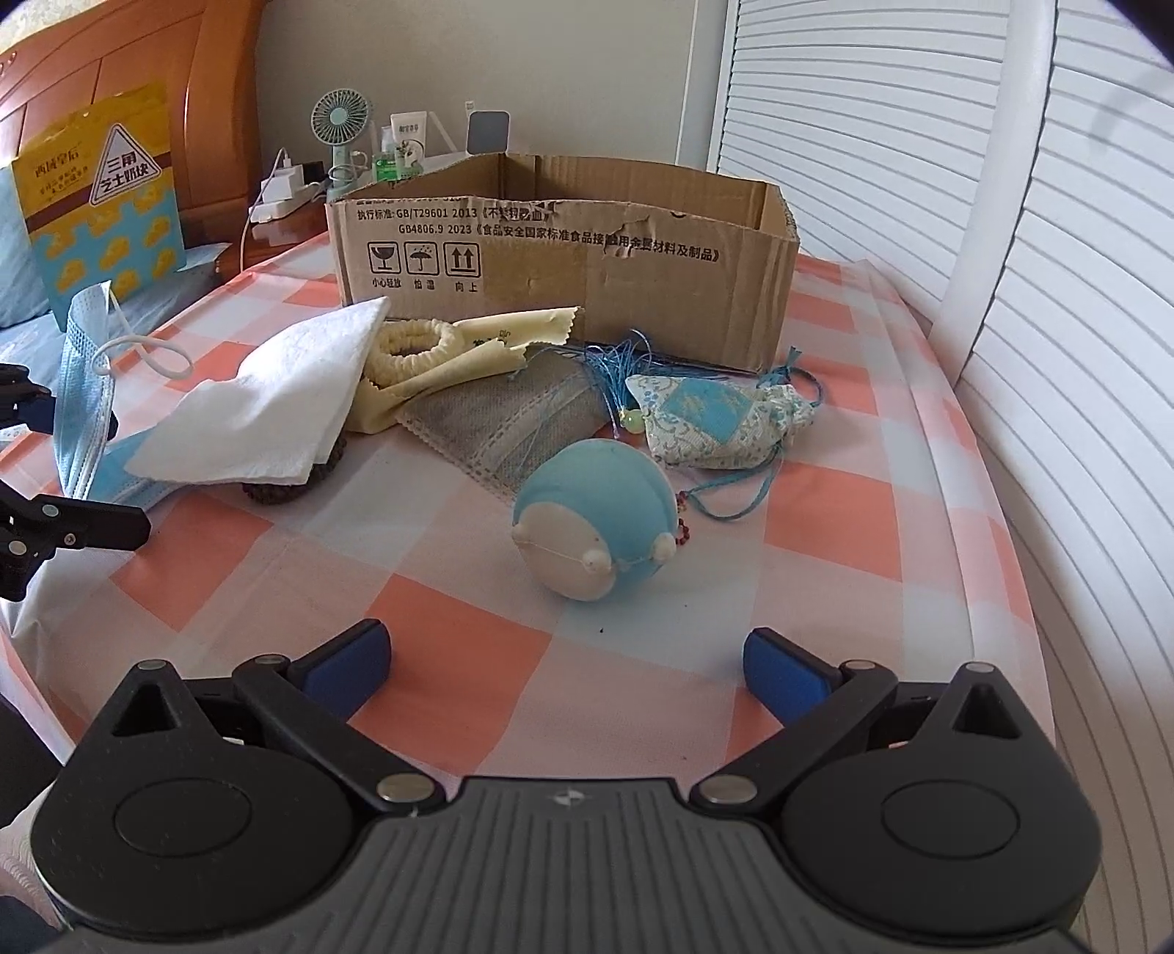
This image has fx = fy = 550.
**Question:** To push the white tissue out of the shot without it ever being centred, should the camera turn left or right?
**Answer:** right

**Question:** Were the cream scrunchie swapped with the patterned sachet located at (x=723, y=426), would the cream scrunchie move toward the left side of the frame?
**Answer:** no

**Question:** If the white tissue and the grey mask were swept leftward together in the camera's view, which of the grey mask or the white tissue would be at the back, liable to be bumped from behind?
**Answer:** the grey mask

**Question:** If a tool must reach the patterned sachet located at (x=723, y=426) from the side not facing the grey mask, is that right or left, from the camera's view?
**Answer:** right

